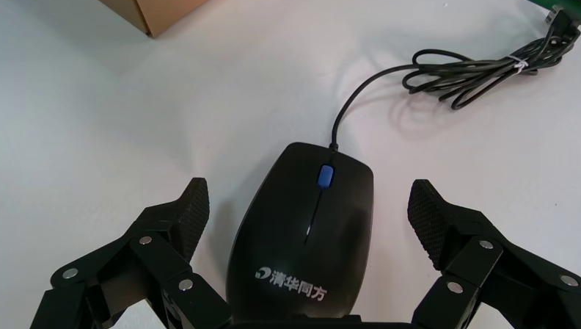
Prompt: What's the z-distance of the point at x=384, y=51 from the camera? (in millimetres)
Response: Approximately 246 mm.

Prompt: What's the z-distance of the point at x=351, y=99 from the camera? (in millimetres)
Response: Approximately 219 mm.

Prompt: What's the z-distance of the point at x=207, y=9 from the camera? (in millimetres)
Response: Approximately 257 mm.

Prompt: What's the z-distance of the point at x=307, y=211 from the camera? (in millimetres)
Response: Approximately 148 mm.

Prompt: What's the z-distance of the point at x=178, y=40 from the camera? (in millimetres)
Response: Approximately 240 mm.

